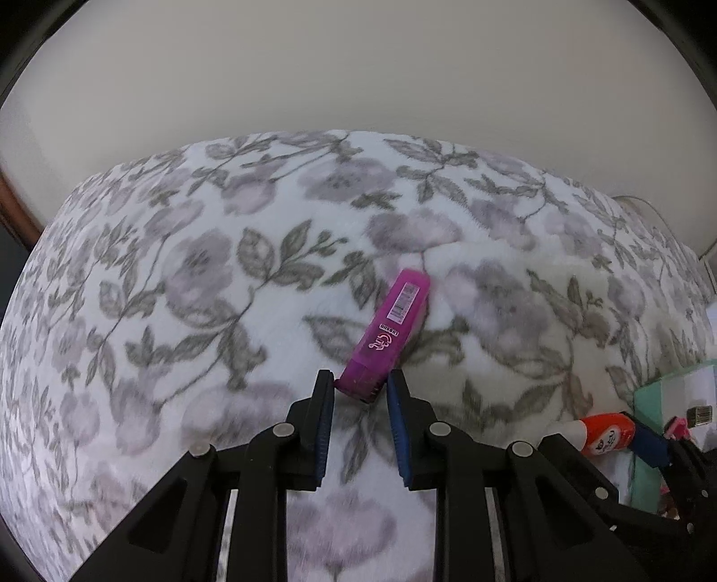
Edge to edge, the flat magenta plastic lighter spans 2.1 cm.
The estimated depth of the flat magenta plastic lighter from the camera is 13.3 cm.
